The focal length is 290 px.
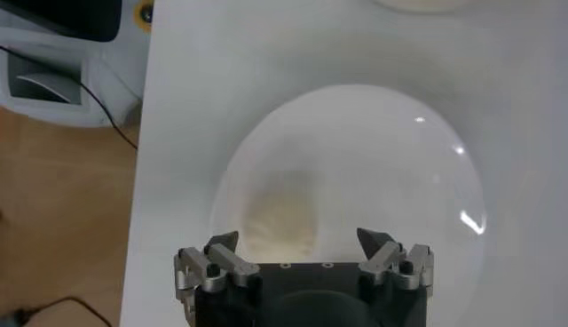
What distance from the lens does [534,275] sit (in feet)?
1.250

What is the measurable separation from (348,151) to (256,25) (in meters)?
0.170

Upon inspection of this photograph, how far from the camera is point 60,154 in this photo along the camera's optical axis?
980mm

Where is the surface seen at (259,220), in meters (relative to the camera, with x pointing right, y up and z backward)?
(-0.028, -0.055, -0.312)

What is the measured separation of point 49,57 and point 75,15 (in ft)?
0.481

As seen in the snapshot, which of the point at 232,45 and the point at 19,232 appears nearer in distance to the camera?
the point at 232,45

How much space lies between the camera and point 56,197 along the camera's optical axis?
38.76 inches

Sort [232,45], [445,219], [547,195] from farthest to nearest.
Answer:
[547,195], [445,219], [232,45]

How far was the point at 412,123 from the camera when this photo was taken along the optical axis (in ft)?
1.064

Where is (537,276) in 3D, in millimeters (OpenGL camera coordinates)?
(331, -142, -382)

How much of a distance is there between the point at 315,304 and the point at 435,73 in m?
0.323

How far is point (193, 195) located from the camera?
12.22 inches

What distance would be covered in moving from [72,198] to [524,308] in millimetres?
1216

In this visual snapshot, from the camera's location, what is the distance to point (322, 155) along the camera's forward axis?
1.056 feet

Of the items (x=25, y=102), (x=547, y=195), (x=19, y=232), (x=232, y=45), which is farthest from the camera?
(x=19, y=232)

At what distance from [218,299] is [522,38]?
17.91 inches

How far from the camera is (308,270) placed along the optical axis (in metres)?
0.160

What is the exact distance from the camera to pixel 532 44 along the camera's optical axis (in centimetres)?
36.4

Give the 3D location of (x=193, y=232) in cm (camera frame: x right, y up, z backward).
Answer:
(-10.0, -6.8, -31.2)

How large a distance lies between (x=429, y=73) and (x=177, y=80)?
28.8 cm

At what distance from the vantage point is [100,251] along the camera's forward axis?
1.011 meters

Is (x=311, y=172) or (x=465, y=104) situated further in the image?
(x=465, y=104)

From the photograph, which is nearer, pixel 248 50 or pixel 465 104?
pixel 248 50
